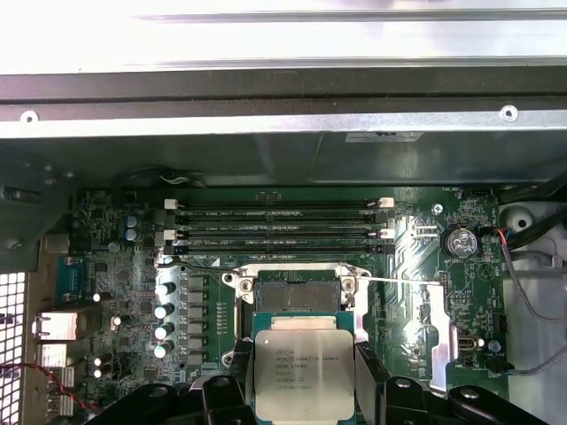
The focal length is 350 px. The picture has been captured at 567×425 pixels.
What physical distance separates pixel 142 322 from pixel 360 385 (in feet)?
0.547

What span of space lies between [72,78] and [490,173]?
222mm

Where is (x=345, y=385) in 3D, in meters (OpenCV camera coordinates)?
(0.026, 0.070, 0.145)

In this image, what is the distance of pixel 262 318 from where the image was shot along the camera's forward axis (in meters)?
0.154

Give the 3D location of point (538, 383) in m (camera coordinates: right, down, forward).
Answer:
(0.182, 0.120, 0.248)

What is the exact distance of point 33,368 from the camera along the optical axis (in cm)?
21.2

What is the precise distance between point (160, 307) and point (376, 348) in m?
0.149

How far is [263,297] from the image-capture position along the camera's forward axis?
0.785 ft

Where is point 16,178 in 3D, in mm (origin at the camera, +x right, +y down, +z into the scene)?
(-129, -18, 166)

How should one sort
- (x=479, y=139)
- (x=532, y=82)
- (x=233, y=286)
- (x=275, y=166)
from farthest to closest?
(x=233, y=286)
(x=275, y=166)
(x=479, y=139)
(x=532, y=82)

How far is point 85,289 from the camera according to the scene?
0.243m

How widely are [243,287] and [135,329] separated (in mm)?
81

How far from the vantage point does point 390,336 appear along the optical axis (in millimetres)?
239

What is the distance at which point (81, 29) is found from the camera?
0.916 ft

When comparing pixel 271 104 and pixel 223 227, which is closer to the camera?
pixel 271 104

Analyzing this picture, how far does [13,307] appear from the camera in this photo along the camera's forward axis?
0.201 meters

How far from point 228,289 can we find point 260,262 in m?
0.030

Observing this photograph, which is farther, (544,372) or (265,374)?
(544,372)

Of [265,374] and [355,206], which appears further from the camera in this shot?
[355,206]

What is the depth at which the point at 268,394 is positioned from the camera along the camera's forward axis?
0.478 ft

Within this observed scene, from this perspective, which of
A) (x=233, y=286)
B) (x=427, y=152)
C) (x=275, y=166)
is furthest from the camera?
(x=233, y=286)

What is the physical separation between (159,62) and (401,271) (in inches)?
9.60

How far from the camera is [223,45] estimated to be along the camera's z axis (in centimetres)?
27.7
